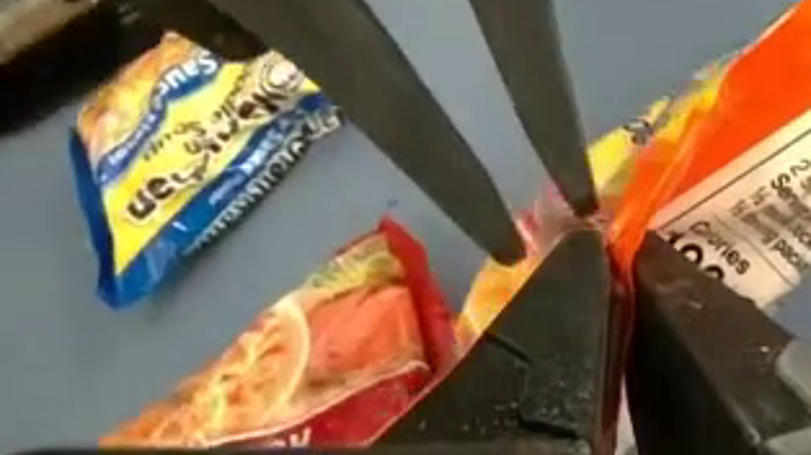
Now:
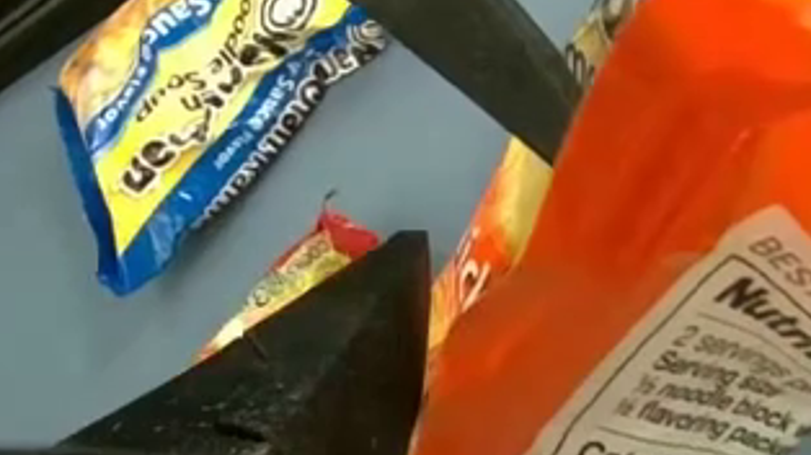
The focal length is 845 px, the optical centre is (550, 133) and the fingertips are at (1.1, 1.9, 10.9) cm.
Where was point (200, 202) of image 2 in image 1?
[192, 233]
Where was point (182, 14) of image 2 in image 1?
[191, 71]
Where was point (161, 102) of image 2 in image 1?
[166, 144]
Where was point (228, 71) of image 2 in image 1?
[227, 122]
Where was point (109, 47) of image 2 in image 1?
[124, 95]
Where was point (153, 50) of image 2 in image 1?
[164, 100]
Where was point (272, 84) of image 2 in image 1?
[264, 136]
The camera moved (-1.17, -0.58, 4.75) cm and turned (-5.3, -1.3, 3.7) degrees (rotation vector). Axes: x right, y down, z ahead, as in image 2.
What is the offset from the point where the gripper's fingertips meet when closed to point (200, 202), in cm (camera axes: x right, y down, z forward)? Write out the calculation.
Same point in image 1: (192, 233)
Lens distortion: small
With the camera's turn undone = (192, 233) rotated by (5.3, 1.3, -3.7) degrees = (222, 176)
Shift in y = 176 - 202 = -26 px
Pixels from centre = 176 - 133 = 43 px
Depth = (focal length × move down - pixels from centre × move ahead) / shift = (845 × (-0.58) - 43 × 4.75) / (-26) = (-490.1 - 204.25) / (-26) = -694.35 / (-26) = 26.7 cm
Right of the camera = (x - centre x) × depth / focal length = (200 - 550) × 26.7 / 845 = -11.1 cm
Down from the camera = (y - centre y) × depth / focal length = (202 - 133) × 26.7 / 845 = 2.2 cm
From the fingertips = (right, down, depth) - fingertips = (-11.1, 2.2, 26.7) - (1.1, 1.9, 10.9) = (-12.2, 0.3, 15.8) cm
If I closed now, would that point be between the fingertips? no
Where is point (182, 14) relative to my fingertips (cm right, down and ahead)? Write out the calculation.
Same point in image 1: (191, 71)
Lens distortion: small
With the camera's turn undone = (191, 71) rotated by (5.3, 1.3, -3.7) degrees = (204, 15)
Shift in x = 204 - 182 = 22 px
Pixels from centre = 204 - 550 = -346 px
Depth = (focal length × move right - pixels from centre × move ahead) / shift = (845 × (-1.17) - (-346) × 4.75) / 22 = (-988.65 - (-1643.5)) / 22 = 654.85 / 22 = 29.8 cm
Right of the camera = (x - centre x) × depth / focal length = (182 - 550) × 29.8 / 845 = -13.0 cm
Down from the camera = (y - centre y) × depth / focal length = (14 - 133) × 29.8 / 845 = -4.2 cm
From the fingertips = (right, down, depth) - fingertips = (-13.0, -4.2, 29.8) - (1.1, 1.9, 10.9) = (-14.1, -6.1, 18.9) cm
If I closed now, would that point be between the fingertips? no
